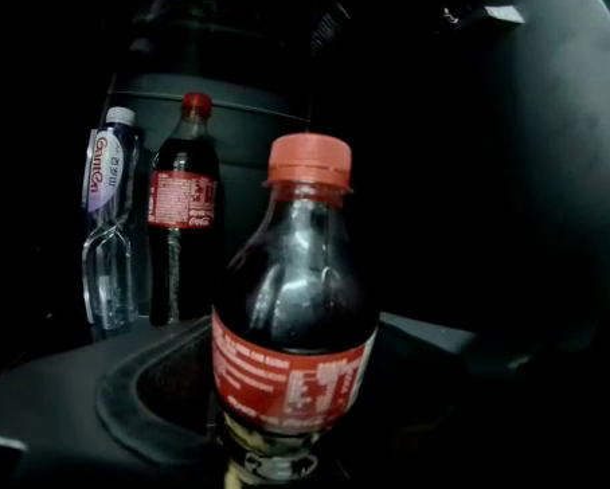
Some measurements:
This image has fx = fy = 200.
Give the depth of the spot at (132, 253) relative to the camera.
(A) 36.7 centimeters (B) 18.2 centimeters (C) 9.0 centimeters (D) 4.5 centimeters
(B) 18.2 centimeters
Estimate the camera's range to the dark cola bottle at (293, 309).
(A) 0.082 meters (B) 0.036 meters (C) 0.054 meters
(C) 0.054 meters
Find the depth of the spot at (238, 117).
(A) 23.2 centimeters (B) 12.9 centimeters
(A) 23.2 centimeters
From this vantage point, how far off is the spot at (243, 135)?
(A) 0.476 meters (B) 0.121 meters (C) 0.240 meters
(C) 0.240 meters
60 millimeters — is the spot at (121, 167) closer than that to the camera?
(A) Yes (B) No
(B) No
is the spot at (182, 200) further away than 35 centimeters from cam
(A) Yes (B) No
(B) No
